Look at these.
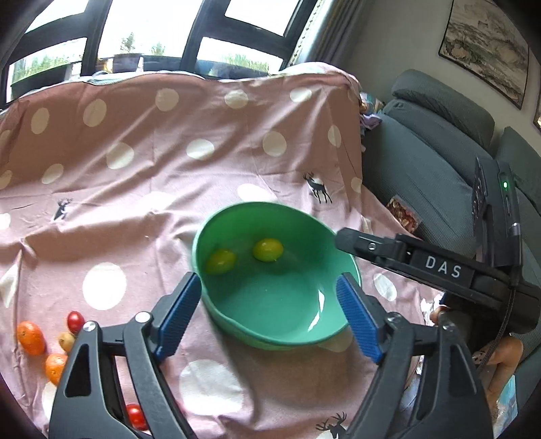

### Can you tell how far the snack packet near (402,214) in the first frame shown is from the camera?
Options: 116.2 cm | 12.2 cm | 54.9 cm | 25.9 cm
54.9 cm

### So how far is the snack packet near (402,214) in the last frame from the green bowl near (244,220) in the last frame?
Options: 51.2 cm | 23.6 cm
51.2 cm

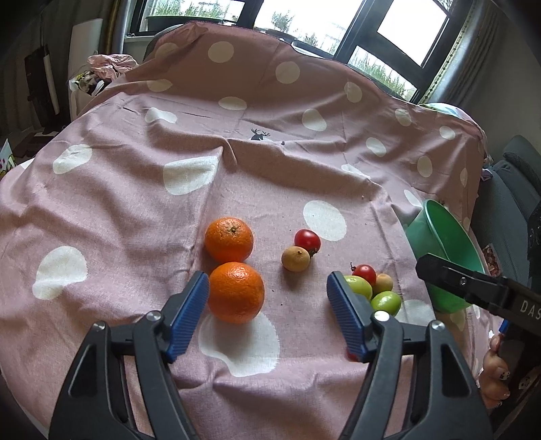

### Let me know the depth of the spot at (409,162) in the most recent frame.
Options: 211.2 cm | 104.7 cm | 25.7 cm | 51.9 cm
51.9 cm

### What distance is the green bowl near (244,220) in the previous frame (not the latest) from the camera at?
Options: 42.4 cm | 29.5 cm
29.5 cm

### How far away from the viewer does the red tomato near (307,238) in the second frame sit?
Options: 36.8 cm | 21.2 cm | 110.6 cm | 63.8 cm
21.2 cm

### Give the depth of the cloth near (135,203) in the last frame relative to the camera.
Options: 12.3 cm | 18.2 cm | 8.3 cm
18.2 cm

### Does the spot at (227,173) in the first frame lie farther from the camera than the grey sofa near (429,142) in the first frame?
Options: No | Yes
No

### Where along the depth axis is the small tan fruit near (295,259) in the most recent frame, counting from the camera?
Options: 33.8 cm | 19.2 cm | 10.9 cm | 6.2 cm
19.2 cm

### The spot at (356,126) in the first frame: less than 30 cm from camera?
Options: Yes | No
No

